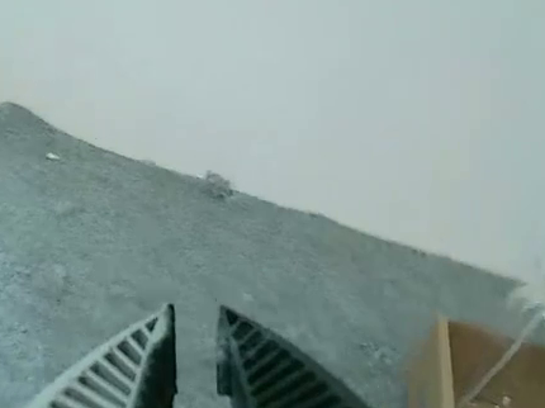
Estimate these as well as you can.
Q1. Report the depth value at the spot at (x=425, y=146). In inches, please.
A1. 19.2 in

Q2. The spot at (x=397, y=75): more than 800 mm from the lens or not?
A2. No

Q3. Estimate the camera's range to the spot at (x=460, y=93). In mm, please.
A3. 462 mm

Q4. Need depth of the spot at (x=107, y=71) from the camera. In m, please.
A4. 0.564 m

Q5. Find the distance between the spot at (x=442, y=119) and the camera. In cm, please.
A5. 47.4 cm

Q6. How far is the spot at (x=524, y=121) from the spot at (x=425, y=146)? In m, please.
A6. 0.074 m

